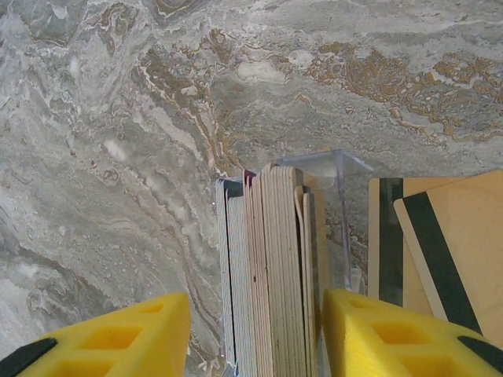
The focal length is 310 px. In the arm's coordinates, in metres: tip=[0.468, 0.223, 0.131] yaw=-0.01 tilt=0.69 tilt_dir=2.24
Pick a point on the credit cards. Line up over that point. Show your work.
Credit cards: pixel (271, 251)
Where the gripper would land: (256, 304)
Gap right in the picture ≈ 0.007 m
Gap up in the picture ≈ 0.017 m
Picture right, in the arm's axes = (cos(yaw), sin(yaw)) = (cos(-0.01), sin(-0.01)) = (1.000, -0.010)
Picture up, in the arm's axes = (-sin(yaw), cos(yaw)) = (0.010, 1.000)
Move = gap right × picture right + gap up × picture up = 0.007 × (1.000, -0.010) + 0.017 × (0.010, 1.000) = (0.007, 0.017) m
Target = tip + move = (0.468, 0.223) + (0.007, 0.017) = (0.475, 0.240) m
Length of the move = √(0.007² + 0.017²) = 0.018 m
Lined up already (within 0.02 m)? 0.018 < 0.02, so yes
